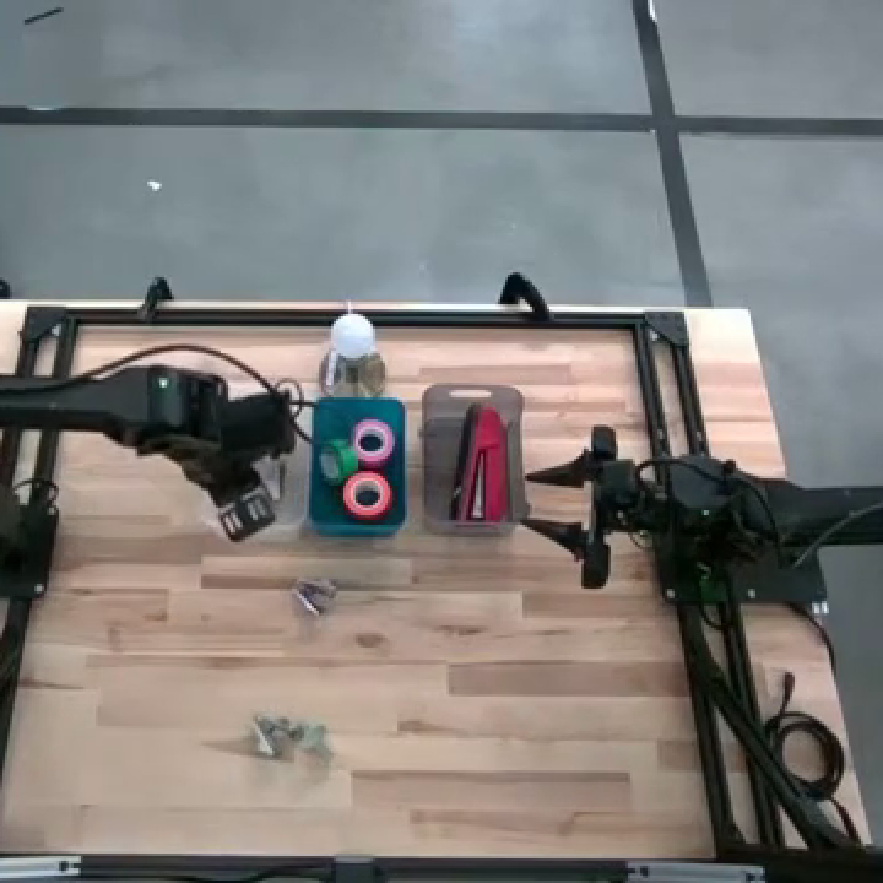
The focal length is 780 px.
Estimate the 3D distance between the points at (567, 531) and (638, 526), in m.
0.079
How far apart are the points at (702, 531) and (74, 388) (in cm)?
67.5
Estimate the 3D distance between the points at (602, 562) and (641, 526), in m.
0.072
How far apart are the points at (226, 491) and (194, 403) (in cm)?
11.0
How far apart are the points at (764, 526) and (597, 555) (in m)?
0.178
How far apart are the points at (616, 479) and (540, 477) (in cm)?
11.7
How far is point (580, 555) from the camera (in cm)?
90.0
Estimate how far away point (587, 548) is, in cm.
86.2
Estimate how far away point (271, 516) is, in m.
0.848
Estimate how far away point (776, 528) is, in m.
0.837
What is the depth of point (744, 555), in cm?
91.2
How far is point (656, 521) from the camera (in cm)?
87.4
